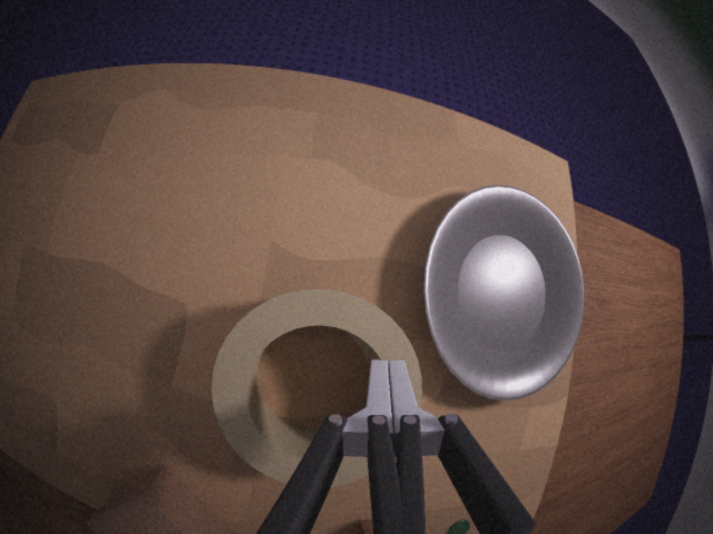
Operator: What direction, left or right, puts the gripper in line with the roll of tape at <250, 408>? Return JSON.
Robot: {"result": "left"}
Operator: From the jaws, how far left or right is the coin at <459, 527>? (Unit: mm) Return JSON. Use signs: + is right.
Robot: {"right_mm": 78}
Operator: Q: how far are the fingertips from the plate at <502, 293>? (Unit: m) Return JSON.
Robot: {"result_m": 0.138}
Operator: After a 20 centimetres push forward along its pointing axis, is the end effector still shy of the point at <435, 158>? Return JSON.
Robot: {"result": false}
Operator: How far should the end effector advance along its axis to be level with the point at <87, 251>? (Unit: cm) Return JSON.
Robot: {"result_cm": 3.3}
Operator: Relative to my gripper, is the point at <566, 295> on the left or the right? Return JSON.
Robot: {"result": "right"}
